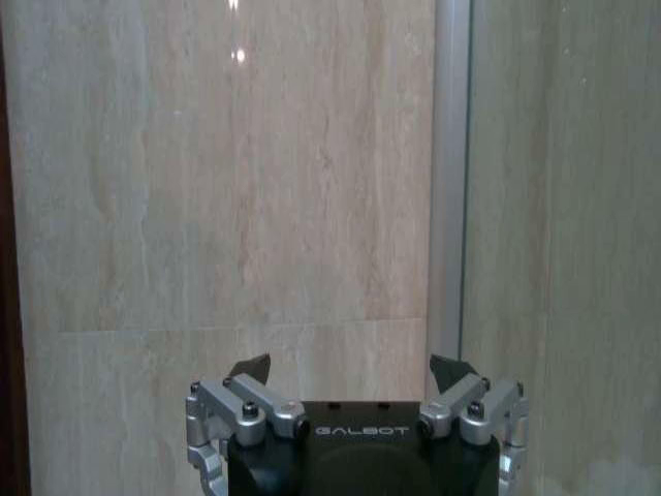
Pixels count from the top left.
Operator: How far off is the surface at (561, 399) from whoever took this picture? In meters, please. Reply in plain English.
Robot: In camera coordinates, the surface at (561, 399) has a depth of 0.498 m.
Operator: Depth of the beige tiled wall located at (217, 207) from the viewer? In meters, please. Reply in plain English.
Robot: Measured from the camera, the beige tiled wall located at (217, 207) is 0.414 m away.
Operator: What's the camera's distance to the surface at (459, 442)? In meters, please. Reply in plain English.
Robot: The surface at (459, 442) has a depth from the camera of 0.129 m.
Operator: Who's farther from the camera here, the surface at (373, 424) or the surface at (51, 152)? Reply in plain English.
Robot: Between the surface at (373, 424) and the surface at (51, 152), the one lying at greater depth is the surface at (51, 152).
